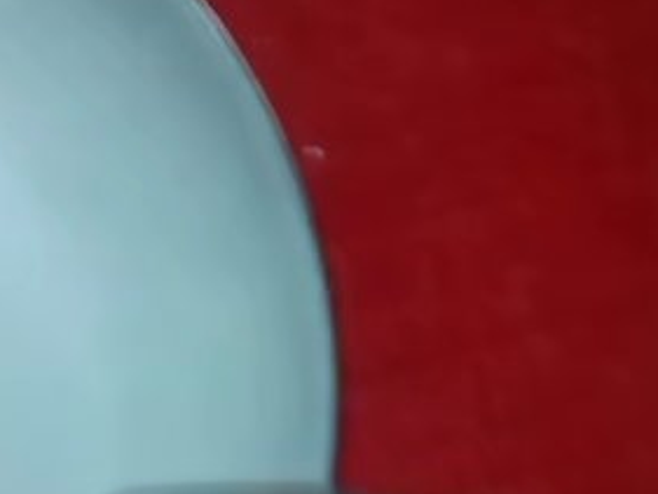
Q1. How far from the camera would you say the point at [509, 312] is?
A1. 28.8 cm

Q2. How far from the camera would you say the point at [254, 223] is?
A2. 26.2 cm

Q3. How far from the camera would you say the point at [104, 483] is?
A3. 25.8 cm

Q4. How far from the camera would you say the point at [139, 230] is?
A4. 26.4 cm

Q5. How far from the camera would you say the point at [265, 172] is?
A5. 26.1 cm

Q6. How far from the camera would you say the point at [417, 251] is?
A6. 28.6 cm

